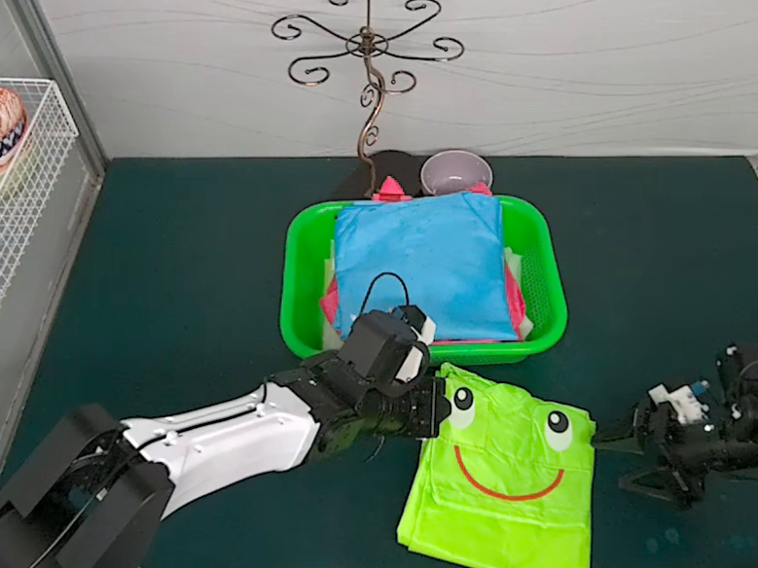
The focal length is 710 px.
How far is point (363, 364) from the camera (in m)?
0.69
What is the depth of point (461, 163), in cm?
115.4
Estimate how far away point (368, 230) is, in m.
1.02
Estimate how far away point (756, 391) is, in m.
0.71
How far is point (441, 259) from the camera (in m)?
1.00
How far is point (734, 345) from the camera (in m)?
0.80
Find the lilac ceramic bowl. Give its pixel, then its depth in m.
(442, 172), 1.145 m
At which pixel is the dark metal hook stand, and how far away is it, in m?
(310, 69), 0.873 m
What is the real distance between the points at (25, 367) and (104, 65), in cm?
46.3
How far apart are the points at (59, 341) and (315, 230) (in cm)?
40.0
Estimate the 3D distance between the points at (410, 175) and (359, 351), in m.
0.49
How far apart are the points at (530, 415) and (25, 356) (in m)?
0.73
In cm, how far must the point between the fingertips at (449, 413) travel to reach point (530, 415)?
11.2
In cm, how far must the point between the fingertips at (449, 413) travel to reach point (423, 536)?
14.2
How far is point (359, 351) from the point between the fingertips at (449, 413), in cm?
22.9
